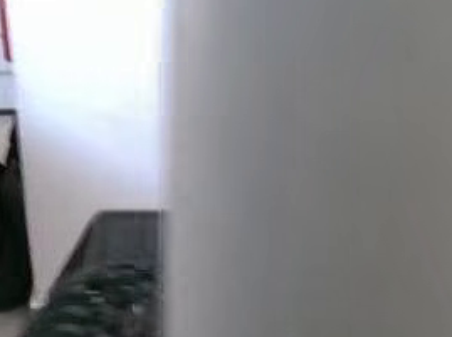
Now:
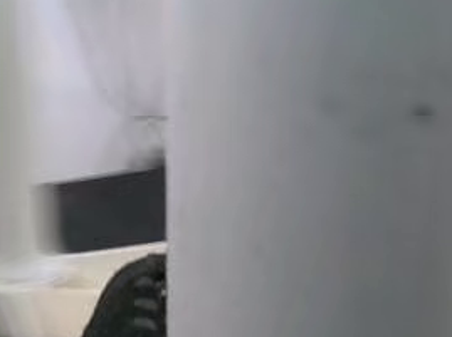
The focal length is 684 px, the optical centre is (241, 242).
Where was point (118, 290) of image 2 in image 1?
on the gripper
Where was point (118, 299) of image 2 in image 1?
on the gripper
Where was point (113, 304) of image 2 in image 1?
on the gripper
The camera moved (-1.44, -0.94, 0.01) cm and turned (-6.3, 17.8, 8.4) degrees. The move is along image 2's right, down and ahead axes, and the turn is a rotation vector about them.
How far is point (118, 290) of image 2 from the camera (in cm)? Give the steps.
Same point in image 1: it moves with the camera, so can't triangulate
Depth by eye ~ 7.4 cm
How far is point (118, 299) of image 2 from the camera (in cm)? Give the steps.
Same point in image 1: it moves with the camera, so can't triangulate
Depth by eye ~ 7.2 cm
